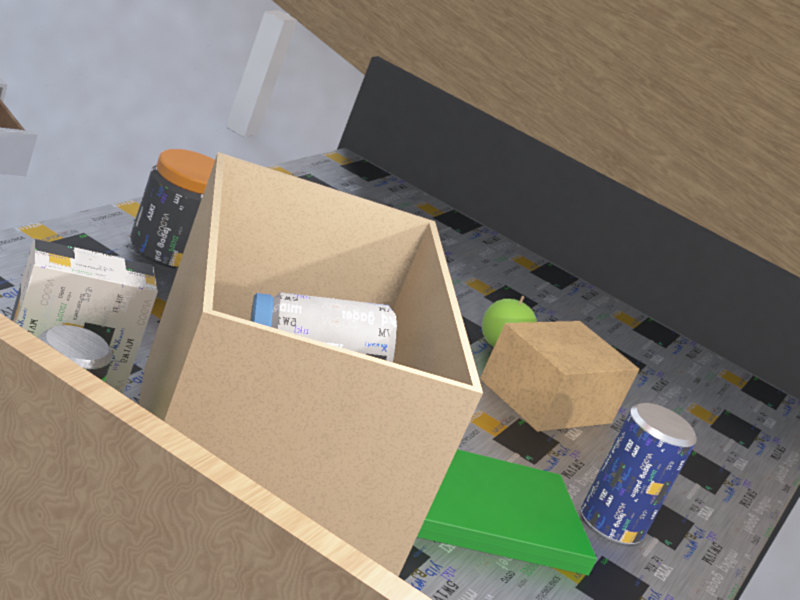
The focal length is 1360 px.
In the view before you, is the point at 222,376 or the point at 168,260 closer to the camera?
the point at 222,376

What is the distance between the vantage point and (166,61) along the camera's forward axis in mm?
4784

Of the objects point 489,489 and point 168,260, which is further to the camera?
point 168,260

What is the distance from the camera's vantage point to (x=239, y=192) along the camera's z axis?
116.7cm

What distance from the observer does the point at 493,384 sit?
1.462 m

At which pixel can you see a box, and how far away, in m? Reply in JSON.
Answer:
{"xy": [558, 374], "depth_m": 1.395}

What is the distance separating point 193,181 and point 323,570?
0.781 m

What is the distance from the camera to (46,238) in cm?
139.3

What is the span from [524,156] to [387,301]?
0.706m

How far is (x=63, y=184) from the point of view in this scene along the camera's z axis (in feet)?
11.675

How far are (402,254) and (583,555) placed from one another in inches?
12.19

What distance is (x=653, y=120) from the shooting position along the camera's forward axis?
4409 millimetres

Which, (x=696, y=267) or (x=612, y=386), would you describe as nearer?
(x=612, y=386)

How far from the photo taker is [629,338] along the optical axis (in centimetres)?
174.8

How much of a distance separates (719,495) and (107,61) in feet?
11.559

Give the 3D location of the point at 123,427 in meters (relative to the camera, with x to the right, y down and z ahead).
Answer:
(-0.146, 0.067, 0.717)

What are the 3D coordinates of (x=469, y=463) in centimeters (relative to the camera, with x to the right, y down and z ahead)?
(6.5, 15.2, 126.3)

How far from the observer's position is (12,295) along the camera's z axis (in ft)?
4.155
